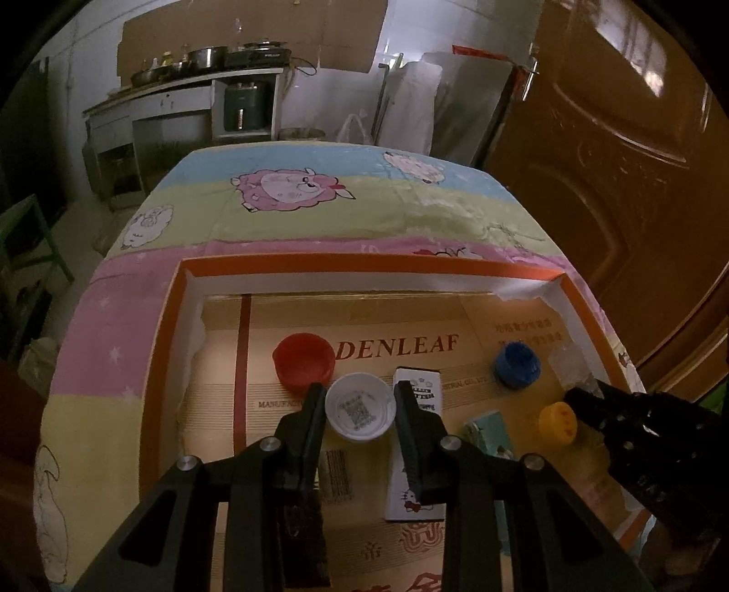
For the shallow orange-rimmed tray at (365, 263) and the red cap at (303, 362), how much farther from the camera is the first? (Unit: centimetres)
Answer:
3.2
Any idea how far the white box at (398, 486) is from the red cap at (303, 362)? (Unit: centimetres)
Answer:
7.2
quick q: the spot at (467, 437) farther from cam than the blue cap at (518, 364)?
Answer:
No.
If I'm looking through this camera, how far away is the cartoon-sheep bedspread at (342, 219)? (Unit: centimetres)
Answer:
23.8
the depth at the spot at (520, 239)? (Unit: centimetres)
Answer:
29.2
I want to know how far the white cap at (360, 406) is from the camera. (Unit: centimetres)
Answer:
11.5
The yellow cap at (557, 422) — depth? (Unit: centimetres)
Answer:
12.9
